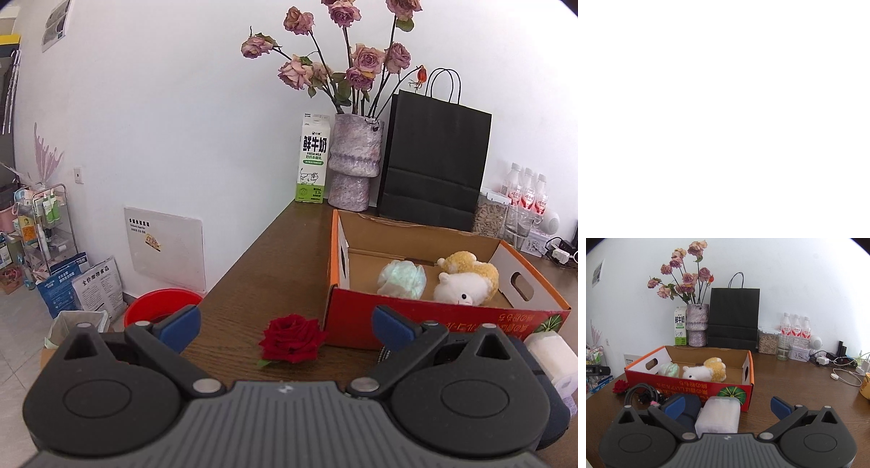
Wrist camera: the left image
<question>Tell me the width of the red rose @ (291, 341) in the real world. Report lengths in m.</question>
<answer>0.054 m.</answer>
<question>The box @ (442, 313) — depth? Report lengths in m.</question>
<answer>0.208 m.</answer>
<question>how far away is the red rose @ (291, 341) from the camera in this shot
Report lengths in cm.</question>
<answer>22.0 cm.</answer>
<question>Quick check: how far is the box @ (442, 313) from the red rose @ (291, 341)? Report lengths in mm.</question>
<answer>138 mm.</answer>
